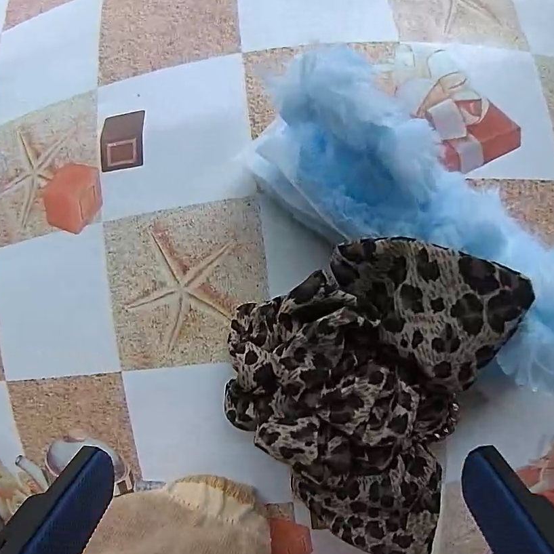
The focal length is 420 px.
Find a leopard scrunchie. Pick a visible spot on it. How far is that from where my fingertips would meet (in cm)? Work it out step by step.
Where the fingertips would meet: pixel (286, 440), depth ≈ 13.1 cm
Leopard scrunchie: pixel (366, 371), depth ≈ 11.7 cm
Forward = object depth - fingertip depth = 11.7 - 13.1 = -1.4 cm
Right of the fingertips ≈ 2.3 cm
Down from the fingertips ≈ -2.3 cm
Distance = √(forward² + right² + down²) = √((-1.4)² + 2.3² + (-2.3)²) = 3.5 cm
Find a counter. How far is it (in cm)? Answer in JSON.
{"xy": [61, 304], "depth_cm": 16.2}
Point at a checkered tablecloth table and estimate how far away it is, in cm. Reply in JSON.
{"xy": [190, 26], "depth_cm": 14.3}
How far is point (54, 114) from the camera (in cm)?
15.0
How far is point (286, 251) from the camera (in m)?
0.155
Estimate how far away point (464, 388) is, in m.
0.117
